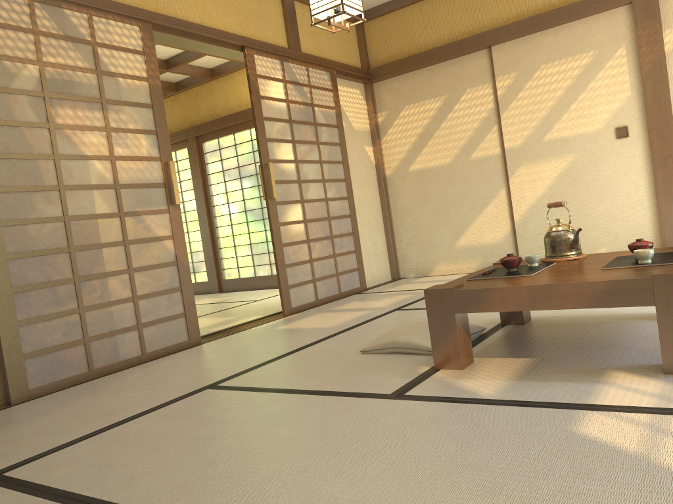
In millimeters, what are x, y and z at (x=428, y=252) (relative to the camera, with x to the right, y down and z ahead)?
(1011, 4, 6429)

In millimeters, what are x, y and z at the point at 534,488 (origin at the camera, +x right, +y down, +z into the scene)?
(459, 549, 1350)

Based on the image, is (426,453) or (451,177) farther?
(451,177)

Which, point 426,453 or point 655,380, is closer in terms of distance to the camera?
point 426,453

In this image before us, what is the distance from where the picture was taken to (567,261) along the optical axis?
285 cm

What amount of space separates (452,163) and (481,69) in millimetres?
975

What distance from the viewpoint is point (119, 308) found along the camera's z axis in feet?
11.9

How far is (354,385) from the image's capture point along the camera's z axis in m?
2.44

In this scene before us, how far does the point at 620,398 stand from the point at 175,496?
1380 mm

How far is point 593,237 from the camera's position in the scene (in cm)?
544

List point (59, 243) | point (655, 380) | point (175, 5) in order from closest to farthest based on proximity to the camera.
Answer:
point (655, 380) < point (59, 243) < point (175, 5)

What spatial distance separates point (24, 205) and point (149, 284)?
0.92 m

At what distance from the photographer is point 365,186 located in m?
6.35

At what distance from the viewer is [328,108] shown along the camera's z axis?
571cm

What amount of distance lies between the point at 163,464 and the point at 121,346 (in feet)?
6.31

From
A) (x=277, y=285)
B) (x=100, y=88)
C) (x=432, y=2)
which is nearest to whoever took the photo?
(x=100, y=88)

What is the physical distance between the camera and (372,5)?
6.30 m

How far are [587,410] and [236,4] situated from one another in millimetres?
4364

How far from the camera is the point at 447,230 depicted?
6.27m

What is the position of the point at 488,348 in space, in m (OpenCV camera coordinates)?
(0.72, 0.45, 2.75)

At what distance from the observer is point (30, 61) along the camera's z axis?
10.8 ft

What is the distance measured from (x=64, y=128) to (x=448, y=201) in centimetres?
396

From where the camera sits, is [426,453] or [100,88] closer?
[426,453]
